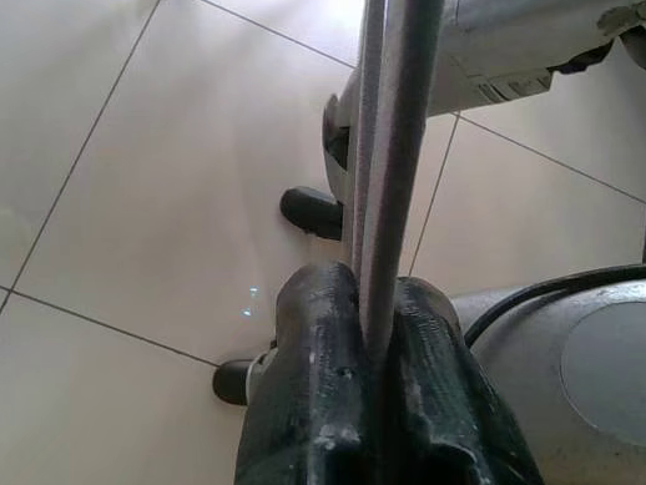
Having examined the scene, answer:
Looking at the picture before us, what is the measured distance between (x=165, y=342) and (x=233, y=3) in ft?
1.796

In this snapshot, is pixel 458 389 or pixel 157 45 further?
pixel 157 45

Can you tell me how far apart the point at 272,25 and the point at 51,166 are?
1.341 ft

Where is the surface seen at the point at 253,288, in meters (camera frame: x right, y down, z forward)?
(-0.101, 0.067, 0.729)

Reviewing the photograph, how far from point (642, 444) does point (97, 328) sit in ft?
2.146

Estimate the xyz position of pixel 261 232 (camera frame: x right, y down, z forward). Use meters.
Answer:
(-0.092, -0.015, 0.750)

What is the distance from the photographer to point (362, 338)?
0.070 metres

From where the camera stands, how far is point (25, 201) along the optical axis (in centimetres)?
69.6

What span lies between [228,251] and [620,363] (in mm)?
604

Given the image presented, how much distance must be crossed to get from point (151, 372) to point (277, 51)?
0.530 meters

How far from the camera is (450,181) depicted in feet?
2.774

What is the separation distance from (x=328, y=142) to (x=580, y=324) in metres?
0.364

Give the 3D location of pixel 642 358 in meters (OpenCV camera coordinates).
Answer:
(0.115, 0.042, 0.180)

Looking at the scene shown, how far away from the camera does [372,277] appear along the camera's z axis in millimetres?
67

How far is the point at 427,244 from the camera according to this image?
816 mm

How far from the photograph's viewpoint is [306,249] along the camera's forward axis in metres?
0.757

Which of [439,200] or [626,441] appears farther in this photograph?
[439,200]

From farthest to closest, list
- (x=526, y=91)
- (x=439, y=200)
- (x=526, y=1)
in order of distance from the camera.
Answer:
(x=439, y=200), (x=526, y=91), (x=526, y=1)

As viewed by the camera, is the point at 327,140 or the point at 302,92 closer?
the point at 327,140

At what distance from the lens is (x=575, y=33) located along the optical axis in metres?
0.278

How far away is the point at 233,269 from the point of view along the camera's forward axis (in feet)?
2.392

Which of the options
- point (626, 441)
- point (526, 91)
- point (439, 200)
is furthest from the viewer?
point (439, 200)

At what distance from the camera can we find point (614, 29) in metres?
0.269
